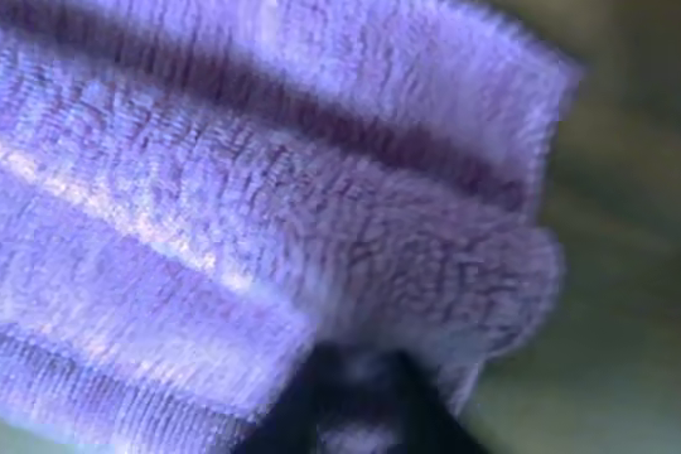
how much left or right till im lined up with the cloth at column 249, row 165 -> left 20 mm
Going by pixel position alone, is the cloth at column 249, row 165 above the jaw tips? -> yes
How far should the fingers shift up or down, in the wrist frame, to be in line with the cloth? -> up 48 mm
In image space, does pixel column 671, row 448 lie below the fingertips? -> yes
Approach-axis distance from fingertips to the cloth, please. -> 6 mm
